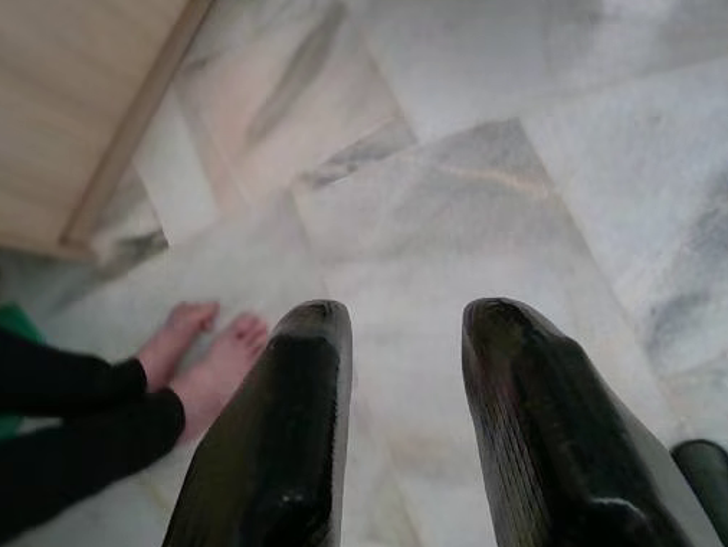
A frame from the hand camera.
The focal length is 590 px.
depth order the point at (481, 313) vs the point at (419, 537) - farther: the point at (419, 537)
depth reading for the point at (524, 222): 734 millimetres
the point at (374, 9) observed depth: 882 millimetres
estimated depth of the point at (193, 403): 827 millimetres
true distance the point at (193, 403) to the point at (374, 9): 643 millimetres
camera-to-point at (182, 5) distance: 905 millimetres
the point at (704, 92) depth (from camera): 679 millimetres
